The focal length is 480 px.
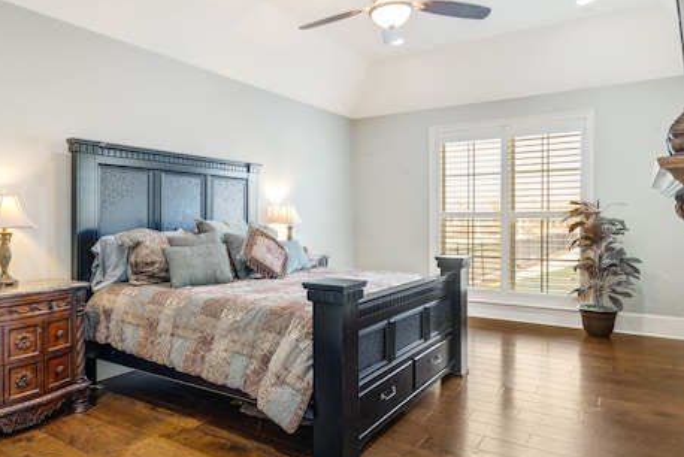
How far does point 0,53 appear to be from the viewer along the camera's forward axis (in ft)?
10.4

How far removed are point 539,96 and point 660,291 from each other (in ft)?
8.36

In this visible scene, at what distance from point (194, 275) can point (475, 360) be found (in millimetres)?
2600

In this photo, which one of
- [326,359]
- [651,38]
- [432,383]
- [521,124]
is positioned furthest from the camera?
[521,124]

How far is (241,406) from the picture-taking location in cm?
301

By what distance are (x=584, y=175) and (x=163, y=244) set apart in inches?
183

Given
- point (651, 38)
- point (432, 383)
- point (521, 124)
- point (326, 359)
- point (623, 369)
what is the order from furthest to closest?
point (521, 124)
point (651, 38)
point (623, 369)
point (432, 383)
point (326, 359)

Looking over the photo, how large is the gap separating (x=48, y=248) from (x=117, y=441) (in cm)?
159

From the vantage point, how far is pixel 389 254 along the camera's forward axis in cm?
689

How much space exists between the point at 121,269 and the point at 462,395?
267cm

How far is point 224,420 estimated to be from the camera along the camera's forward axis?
3033mm

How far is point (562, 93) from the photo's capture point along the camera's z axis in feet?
18.6

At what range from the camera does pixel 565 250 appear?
5.68 meters

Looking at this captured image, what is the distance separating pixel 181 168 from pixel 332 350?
2.74m

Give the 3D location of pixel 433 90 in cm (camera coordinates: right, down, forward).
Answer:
(120, -182, 629)

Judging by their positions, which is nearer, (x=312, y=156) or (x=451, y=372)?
(x=451, y=372)

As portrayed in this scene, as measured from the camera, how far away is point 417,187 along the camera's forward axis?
21.9 ft

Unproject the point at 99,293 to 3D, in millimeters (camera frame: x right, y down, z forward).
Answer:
(-1748, 465, 3392)

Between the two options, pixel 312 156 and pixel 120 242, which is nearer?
pixel 120 242

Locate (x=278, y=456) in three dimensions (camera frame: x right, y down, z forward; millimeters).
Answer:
(-342, 1214, 2570)

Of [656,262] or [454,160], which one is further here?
[454,160]

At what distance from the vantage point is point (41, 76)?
3.40m

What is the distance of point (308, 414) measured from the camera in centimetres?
240
